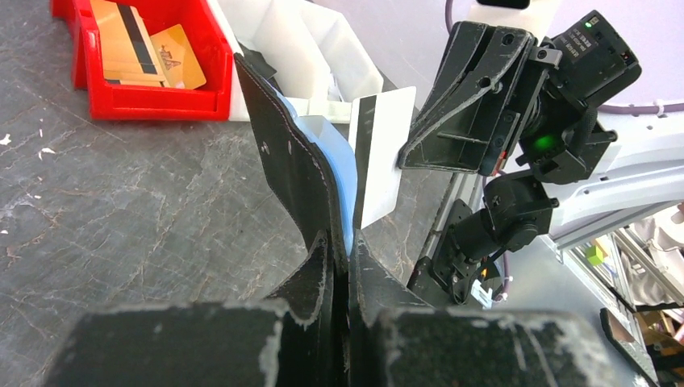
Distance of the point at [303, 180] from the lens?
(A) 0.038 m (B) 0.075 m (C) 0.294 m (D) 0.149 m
D

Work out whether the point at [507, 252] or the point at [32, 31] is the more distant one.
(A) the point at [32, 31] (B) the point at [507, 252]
B

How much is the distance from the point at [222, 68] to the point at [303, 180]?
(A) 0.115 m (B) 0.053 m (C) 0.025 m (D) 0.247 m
D

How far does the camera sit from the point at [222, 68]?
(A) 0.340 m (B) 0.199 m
A

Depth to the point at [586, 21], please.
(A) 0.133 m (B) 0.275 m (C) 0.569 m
B

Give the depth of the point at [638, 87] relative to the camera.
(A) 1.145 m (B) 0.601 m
B

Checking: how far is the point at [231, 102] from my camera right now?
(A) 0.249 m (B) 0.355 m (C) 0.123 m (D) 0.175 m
B

